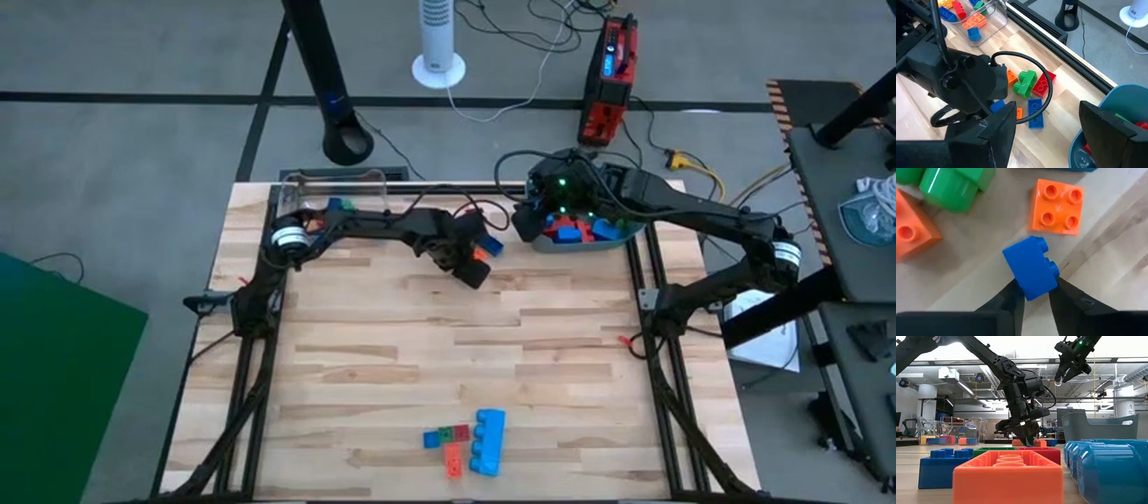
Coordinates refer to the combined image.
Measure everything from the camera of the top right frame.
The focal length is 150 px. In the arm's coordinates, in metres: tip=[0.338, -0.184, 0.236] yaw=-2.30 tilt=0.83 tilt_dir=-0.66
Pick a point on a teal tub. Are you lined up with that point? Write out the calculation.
Teal tub: pixel (1122, 102)
Spot straight below the gripper: (1051, 141)
Error right in the picture ≈ 0.135 m
Error up in the picture ≈ 0.060 m
Picture right, in the arm's axes = (cos(yaw), sin(yaw)) = (cos(-2.30), sin(-2.30)) = (-0.666, -0.746)
Picture up, in the arm's axes = (-sin(yaw), cos(yaw)) = (0.746, -0.666)
Move = error right * picture right + error up * picture up = 0.135 * (-0.666, -0.746) + 0.060 * (0.746, -0.666) = (-0.045, -0.141) m
Target = tip + move = (0.338, -0.184) + (-0.045, -0.141) = (0.293, -0.325) m
Distance to move = sqrt((-0.045)^2 + (-0.141)^2) = 0.148 m
Lined up (within 0.02 m)? 0.148 >= 0.02, so no
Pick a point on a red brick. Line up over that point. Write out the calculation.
Red brick: pixel (1042, 83)
Spot straight below the gripper: (1051, 141)
Error right in the picture ≈ -0.015 m
Error up in the picture ≈ 0.128 m
Picture right, in the arm's axes = (cos(yaw), sin(yaw)) = (cos(-2.30), sin(-2.30)) = (-0.666, -0.746)
Picture up, in the arm's axes = (-sin(yaw), cos(yaw)) = (0.746, -0.666)
Move = error right * picture right + error up * picture up = -0.015 * (-0.666, -0.746) + 0.128 * (0.746, -0.666) = (0.105, -0.074) m
Target = tip + move = (0.338, -0.184) + (0.105, -0.074) = (0.443, -0.258) m
Distance to move = sqrt(0.105^2 + (-0.074)^2) = 0.128 m
Already lined up (within 0.02 m)? 0.128 >= 0.02, so no
